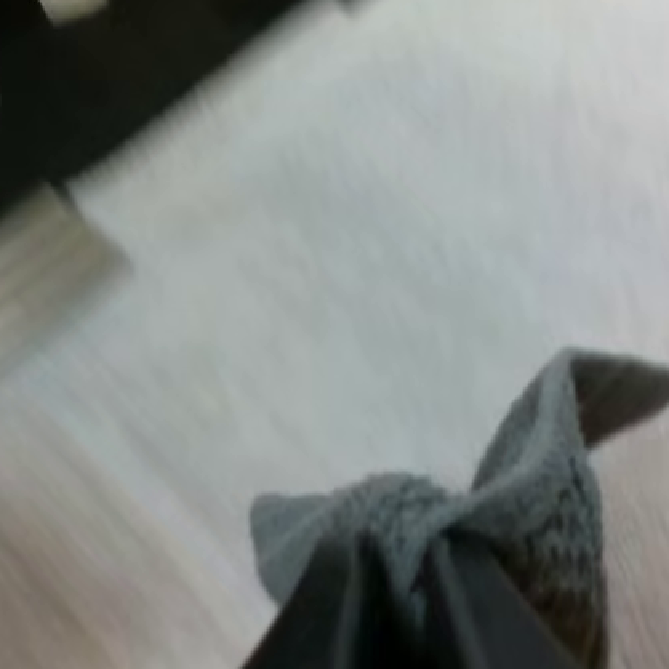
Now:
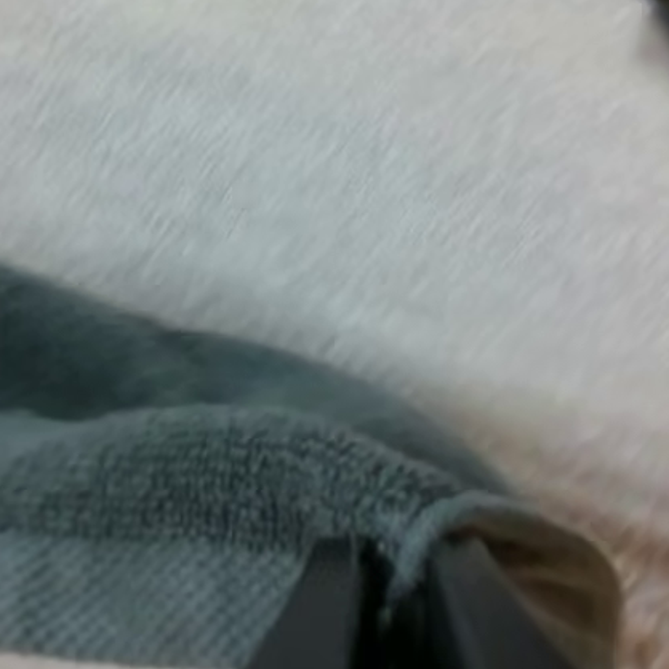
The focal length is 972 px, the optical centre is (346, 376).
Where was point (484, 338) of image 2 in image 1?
out of view
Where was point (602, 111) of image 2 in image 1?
out of view
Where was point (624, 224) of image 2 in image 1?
out of view
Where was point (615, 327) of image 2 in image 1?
out of view
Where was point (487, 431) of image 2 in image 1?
out of view
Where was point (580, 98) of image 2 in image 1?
out of view
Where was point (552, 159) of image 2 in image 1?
out of view
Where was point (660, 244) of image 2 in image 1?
out of view
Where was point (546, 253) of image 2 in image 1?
out of view
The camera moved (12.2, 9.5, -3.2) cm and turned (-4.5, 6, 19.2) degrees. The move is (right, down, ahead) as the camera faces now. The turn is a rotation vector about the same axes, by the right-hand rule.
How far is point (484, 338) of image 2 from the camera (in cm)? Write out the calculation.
Same point in image 1: out of view, so can't triangulate
Estimated depth ≈ 42.9 cm
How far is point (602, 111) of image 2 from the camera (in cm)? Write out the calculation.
Same point in image 1: out of view, so can't triangulate
Estimated depth ≈ 44.9 cm
